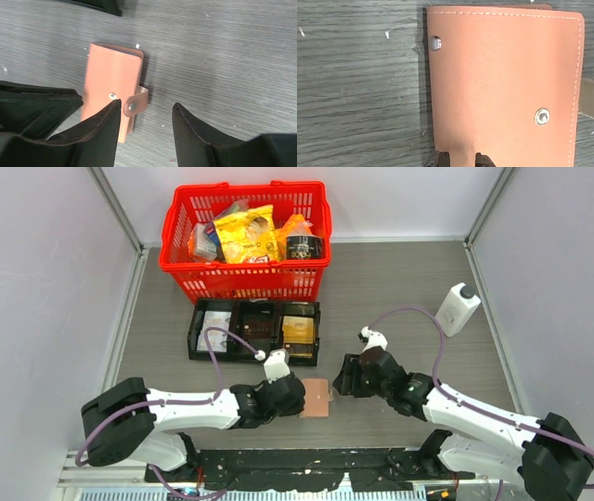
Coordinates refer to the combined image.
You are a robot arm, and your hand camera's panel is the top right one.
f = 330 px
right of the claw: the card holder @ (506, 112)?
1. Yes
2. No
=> 1
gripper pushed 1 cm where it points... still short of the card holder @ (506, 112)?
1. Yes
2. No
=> 1
